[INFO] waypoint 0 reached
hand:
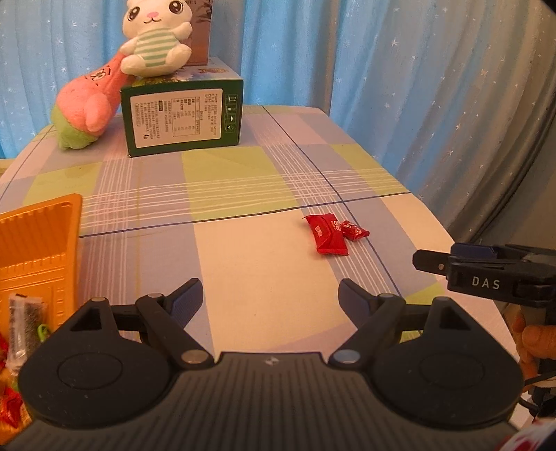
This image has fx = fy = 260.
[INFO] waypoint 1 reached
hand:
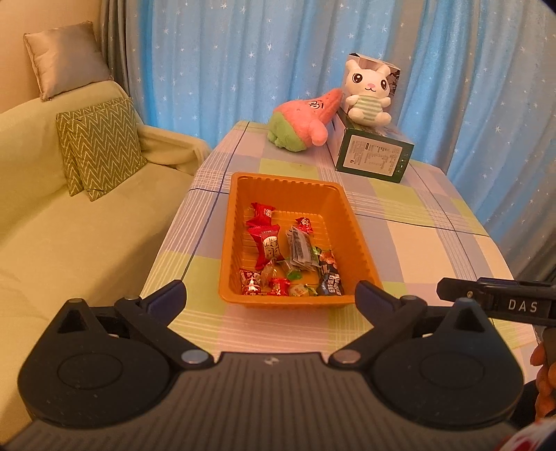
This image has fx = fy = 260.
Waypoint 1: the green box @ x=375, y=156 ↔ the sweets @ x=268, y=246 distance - 42.8 centimetres
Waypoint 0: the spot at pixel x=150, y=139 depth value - 38.9 centimetres
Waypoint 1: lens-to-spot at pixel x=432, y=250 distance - 48.6 centimetres
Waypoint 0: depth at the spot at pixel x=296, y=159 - 45.2 centimetres
